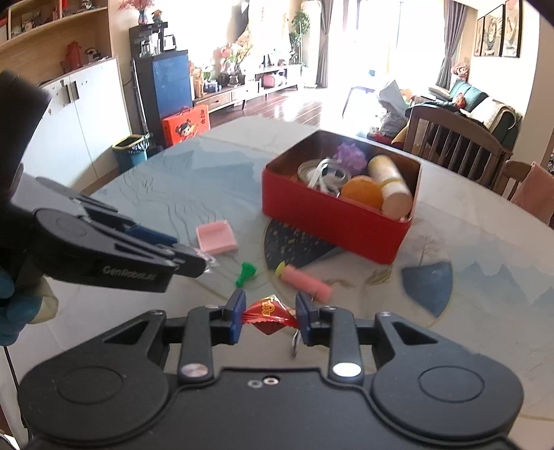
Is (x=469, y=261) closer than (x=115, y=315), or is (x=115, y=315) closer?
(x=115, y=315)

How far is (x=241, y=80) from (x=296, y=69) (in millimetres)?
1380

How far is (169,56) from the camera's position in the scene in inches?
65.96

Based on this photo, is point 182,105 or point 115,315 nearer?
point 115,315

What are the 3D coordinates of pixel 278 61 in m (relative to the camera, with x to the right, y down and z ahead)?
(0.098, -2.710, 3.328)

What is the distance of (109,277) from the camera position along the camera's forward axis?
105 millimetres

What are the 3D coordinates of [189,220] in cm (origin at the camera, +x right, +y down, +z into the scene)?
(-10.8, -2.1, 32.2)

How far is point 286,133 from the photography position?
0.53 m

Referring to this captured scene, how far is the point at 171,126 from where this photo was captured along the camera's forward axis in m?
1.95

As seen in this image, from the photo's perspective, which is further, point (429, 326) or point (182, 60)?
point (182, 60)

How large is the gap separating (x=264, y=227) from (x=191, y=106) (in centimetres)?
235.7

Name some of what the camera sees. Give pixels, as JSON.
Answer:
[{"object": "red candy wrapper", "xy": [268, 312]}]

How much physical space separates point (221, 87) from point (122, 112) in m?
1.38

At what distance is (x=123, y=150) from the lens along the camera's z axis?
1.58m

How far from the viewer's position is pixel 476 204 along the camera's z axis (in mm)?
364

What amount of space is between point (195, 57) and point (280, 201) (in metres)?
2.91

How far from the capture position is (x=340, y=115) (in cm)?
295.6

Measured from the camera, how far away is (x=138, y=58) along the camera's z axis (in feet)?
5.25
